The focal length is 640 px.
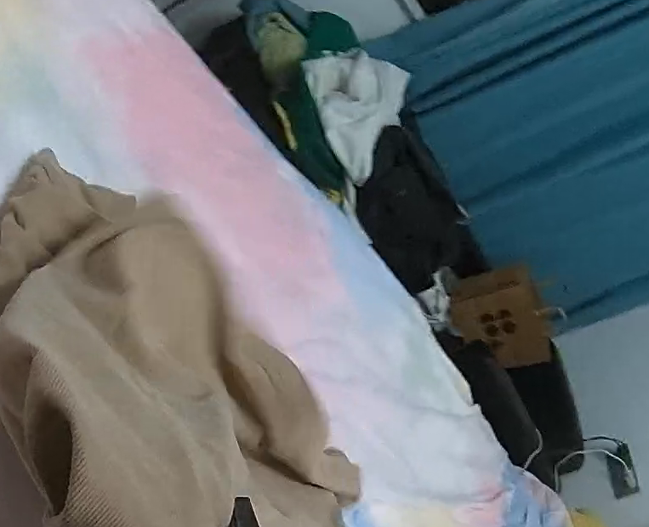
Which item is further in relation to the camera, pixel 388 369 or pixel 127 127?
pixel 388 369

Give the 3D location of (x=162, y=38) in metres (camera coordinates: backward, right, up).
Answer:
(-0.673, -0.172, 0.260)

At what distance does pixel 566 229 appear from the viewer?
7.168 feet

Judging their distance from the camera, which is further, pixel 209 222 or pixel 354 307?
pixel 354 307

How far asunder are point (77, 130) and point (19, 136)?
6.8cm

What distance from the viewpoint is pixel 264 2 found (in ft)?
5.469

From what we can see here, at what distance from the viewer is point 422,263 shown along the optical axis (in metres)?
1.628

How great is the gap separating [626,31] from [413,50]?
0.696 metres

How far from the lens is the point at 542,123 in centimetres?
198.8

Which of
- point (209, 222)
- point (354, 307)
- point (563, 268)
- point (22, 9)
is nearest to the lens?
point (22, 9)

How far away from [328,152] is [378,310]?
67.9 centimetres

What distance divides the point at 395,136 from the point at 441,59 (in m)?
0.458

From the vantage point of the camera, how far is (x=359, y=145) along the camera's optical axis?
1.502 metres

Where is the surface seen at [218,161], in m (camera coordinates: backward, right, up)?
(-0.672, -0.111, 0.110)

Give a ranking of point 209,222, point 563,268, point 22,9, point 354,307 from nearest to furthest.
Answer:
point 22,9
point 209,222
point 354,307
point 563,268

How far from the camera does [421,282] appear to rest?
5.356ft

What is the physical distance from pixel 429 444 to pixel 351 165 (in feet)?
2.532

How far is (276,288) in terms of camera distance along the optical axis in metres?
0.667

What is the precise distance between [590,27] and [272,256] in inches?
62.60

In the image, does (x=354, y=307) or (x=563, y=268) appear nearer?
(x=354, y=307)

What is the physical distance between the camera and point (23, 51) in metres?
0.473

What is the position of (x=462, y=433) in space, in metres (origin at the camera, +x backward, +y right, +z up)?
(-1.044, 0.242, -0.281)

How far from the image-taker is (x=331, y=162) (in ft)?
4.869
